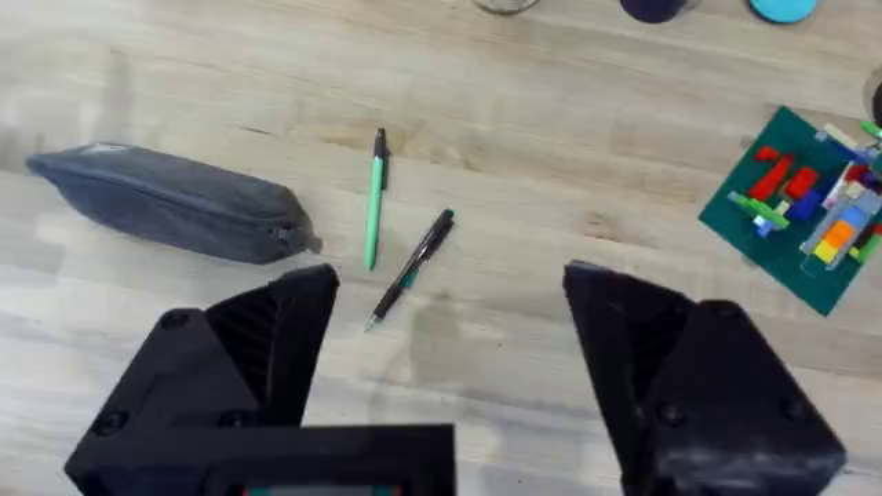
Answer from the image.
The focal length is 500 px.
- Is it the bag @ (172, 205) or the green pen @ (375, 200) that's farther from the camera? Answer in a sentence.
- Comparing the bag @ (172, 205) with the green pen @ (375, 200), the object at greater depth is the green pen.
